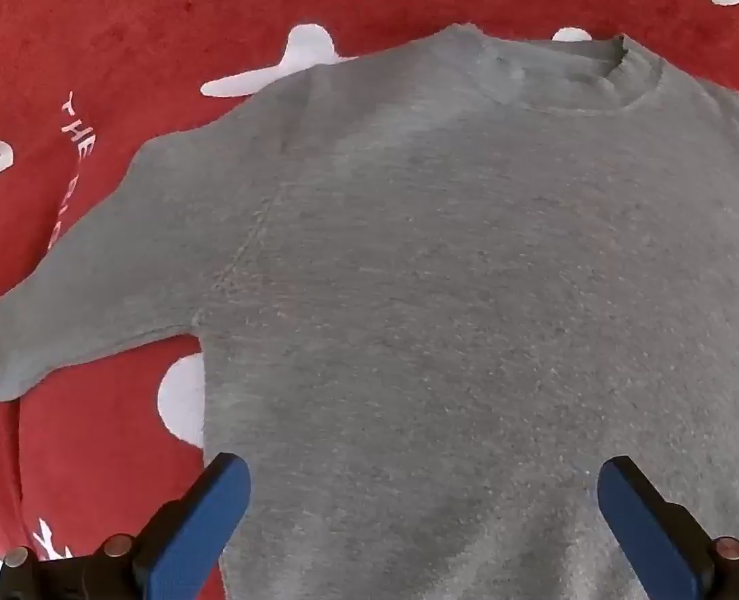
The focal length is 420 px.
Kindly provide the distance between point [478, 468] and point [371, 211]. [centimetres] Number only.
14.6
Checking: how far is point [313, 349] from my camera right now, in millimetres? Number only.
211
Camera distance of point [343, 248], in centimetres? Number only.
22.3
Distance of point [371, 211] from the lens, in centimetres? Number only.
22.7
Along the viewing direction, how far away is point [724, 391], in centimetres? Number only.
16.3
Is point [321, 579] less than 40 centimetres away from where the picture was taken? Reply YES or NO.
YES.
